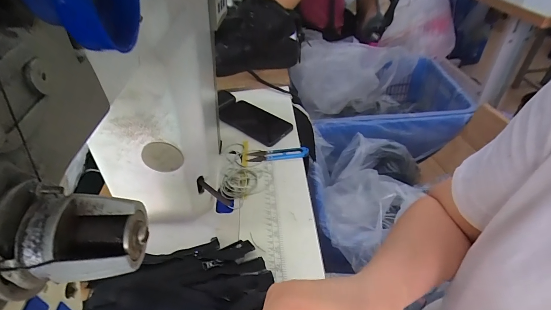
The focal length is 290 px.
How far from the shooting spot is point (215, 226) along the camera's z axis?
1.415 feet

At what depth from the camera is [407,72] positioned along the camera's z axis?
117.9 cm

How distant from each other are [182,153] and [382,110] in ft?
3.36

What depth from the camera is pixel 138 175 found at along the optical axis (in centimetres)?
36.1

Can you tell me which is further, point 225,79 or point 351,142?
point 351,142

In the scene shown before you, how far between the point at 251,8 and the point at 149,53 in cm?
52.3

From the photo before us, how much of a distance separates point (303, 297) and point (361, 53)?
1.04 metres

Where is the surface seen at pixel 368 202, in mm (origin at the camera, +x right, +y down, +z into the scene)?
(207, 105, 636)

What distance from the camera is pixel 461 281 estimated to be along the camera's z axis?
0.959 ft

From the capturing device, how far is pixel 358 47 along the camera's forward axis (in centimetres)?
105.3

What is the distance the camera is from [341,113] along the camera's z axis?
3.718 feet

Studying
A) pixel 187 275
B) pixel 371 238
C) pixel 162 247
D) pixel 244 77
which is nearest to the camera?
pixel 187 275

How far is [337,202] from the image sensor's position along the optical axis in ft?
2.20

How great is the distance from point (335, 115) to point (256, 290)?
86.0 centimetres

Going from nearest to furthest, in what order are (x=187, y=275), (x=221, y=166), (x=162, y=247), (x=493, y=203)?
(x=493, y=203), (x=187, y=275), (x=162, y=247), (x=221, y=166)

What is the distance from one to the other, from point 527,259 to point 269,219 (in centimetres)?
30.3

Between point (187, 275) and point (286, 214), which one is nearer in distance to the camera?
point (187, 275)

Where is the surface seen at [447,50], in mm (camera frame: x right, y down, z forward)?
(1170, -708, 1938)

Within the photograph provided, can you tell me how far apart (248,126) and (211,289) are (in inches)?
14.54

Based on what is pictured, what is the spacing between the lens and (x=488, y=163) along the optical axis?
0.937 ft

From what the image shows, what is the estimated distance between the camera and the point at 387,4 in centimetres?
137.7

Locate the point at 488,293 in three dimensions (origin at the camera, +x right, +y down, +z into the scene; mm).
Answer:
(175, 113, 234)

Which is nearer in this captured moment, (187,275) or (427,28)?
(187,275)
